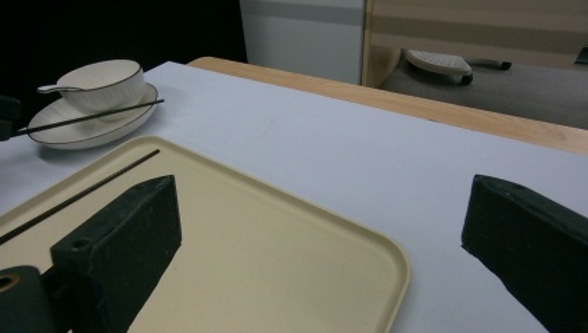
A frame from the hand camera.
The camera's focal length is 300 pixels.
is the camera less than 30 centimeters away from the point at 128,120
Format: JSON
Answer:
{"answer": false}
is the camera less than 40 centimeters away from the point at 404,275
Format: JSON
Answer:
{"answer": true}
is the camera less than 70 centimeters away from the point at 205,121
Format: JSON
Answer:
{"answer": true}
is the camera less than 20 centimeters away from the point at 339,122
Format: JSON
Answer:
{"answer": false}
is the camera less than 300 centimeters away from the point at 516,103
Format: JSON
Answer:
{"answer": true}
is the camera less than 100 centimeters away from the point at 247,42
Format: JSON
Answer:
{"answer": false}
